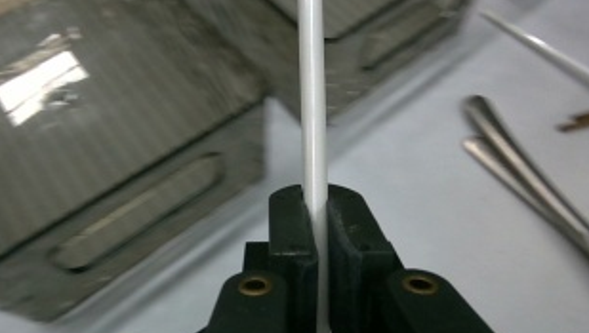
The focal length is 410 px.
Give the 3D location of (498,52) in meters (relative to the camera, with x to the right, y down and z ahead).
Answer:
(0.145, -0.081, 0.303)

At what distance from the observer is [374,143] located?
263 mm

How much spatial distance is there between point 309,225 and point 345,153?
17.4 cm

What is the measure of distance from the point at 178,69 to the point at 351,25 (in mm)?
134

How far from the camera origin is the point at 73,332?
0.202 meters

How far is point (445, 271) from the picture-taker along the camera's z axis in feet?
0.741

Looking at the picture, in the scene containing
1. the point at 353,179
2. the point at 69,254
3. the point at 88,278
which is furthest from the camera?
the point at 353,179

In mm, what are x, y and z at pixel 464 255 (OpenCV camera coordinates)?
(94, 50, 230)

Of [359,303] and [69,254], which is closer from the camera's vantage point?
[359,303]

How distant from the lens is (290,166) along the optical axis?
0.253 metres

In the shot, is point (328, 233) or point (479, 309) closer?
point (328, 233)

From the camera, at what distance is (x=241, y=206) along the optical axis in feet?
0.784

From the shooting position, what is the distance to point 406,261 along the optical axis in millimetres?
227

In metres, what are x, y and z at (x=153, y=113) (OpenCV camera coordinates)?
(-0.092, -0.034, 0.266)

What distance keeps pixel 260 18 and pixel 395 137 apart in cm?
11.0

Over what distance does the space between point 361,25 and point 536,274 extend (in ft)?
0.536

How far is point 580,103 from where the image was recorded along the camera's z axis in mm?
284

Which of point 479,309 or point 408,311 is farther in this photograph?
point 479,309

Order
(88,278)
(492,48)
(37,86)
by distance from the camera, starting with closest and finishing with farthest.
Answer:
(88,278) → (37,86) → (492,48)

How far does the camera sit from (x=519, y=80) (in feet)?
0.956

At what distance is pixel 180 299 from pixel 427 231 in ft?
0.467

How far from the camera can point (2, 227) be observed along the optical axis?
0.737ft

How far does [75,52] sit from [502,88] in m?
0.297
